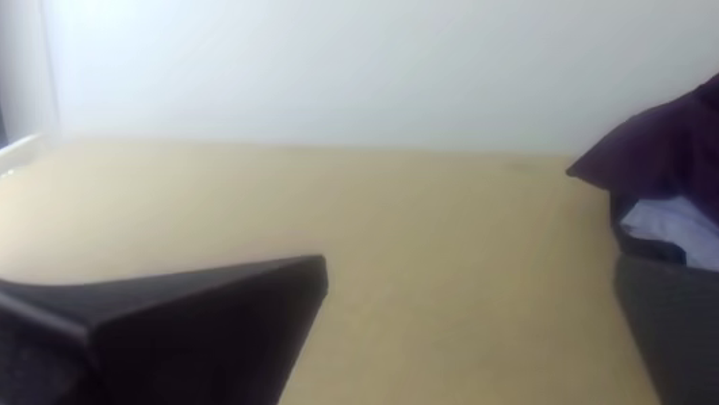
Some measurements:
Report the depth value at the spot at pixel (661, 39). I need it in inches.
Approximately 19.2 inches.
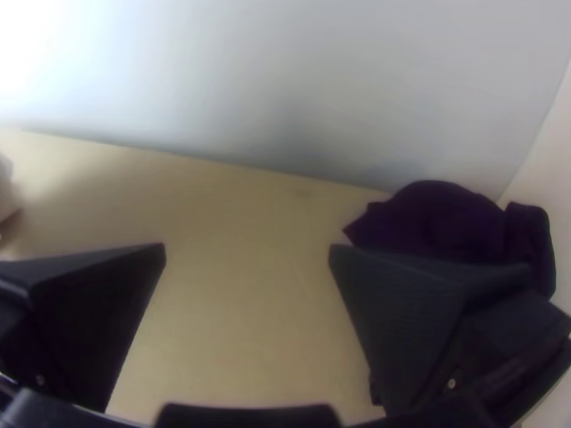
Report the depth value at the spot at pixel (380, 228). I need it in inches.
Approximately 13.3 inches.
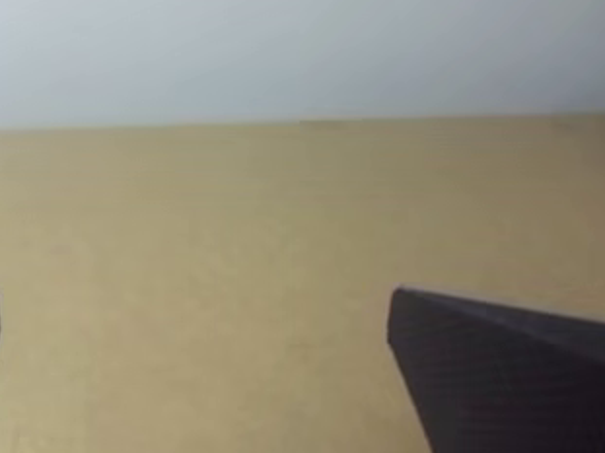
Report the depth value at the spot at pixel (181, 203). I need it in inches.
Approximately 17.6 inches.
